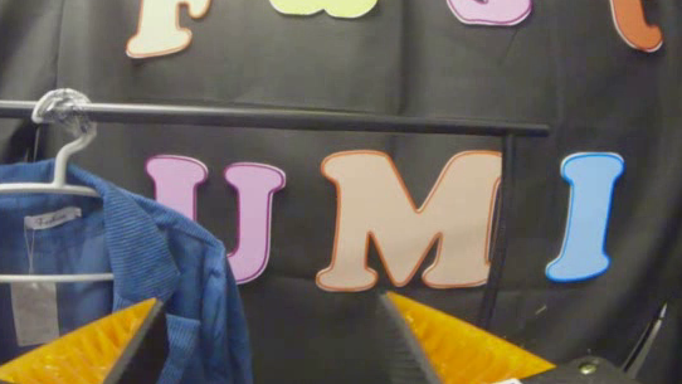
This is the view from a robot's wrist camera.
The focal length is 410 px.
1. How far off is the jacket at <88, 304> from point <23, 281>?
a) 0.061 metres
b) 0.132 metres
a
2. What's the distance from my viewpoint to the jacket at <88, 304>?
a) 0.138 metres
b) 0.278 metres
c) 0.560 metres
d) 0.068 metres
b
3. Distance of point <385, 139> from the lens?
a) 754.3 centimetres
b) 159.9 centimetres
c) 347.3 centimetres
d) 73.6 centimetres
d
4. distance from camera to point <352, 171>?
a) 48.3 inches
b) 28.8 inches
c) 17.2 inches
b
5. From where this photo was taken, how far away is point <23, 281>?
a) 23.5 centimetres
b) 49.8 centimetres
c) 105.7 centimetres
a
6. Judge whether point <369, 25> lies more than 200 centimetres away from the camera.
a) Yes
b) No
b
